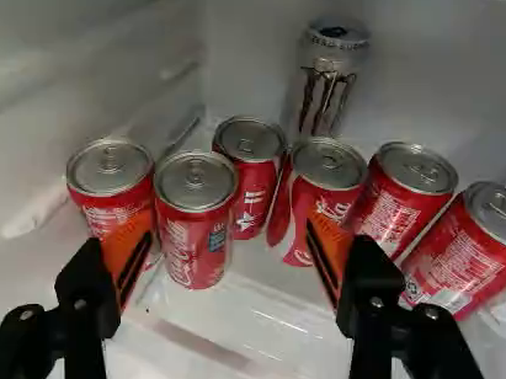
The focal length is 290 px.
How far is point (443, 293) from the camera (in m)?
0.205
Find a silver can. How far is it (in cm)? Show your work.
Pixel: (333, 46)
Edges: (294, 74), (351, 88)
Size in the image = sqrt((351 - 294)^2 + (88 - 74)^2) = 59 px
Actual size: about 5.3 cm
Depth = focal length * actual size / size in the image = 290 * 5.3 / 59 = 26.1 cm
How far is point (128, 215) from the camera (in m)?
0.186
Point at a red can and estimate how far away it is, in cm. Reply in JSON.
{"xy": [491, 234], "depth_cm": 17.0}
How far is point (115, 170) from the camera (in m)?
0.186
